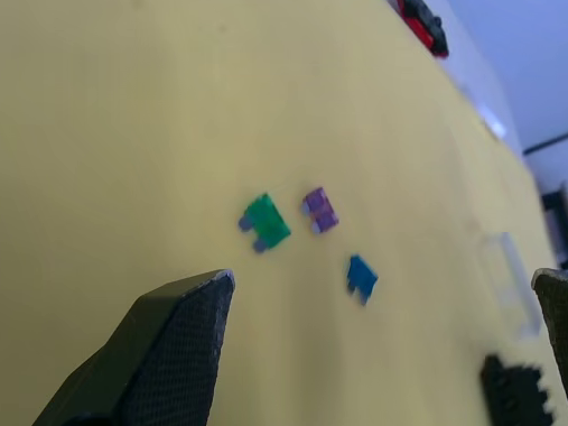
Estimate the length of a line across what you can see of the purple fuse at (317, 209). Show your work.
Actual span ~ 1.9 cm
Edge pixels: (310, 193), (328, 230)
Apparent span = sqrt((328 - 310)**2 + (230 - 193)**2) = 41 px
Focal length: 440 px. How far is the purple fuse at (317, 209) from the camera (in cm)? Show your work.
Depth = focal length * actual span / apparent span = 440 * 1.9 / 41 = 20.4 cm
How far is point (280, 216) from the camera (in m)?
0.18
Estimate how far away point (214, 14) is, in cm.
19.9
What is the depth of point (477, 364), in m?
0.31
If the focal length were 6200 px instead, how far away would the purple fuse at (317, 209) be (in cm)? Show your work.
Depth = focal length * actual span / apparent span = 6200 * 1.9 / 41 = 287.3 cm
